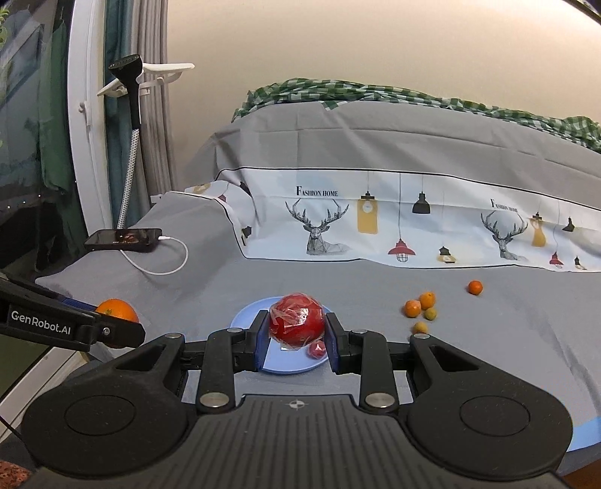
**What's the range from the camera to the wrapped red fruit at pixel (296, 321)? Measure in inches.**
5.1 inches

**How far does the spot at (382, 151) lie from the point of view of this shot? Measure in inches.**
30.0 inches

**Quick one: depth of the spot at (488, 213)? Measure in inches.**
28.0 inches

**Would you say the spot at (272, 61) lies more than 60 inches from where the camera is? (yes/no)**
no

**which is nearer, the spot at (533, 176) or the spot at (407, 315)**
the spot at (407, 315)

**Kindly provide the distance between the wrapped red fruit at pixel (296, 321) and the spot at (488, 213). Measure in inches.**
33.0 inches

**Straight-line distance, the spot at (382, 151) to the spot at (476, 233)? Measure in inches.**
15.2 inches

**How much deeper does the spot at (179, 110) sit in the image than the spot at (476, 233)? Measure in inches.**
11.3 inches

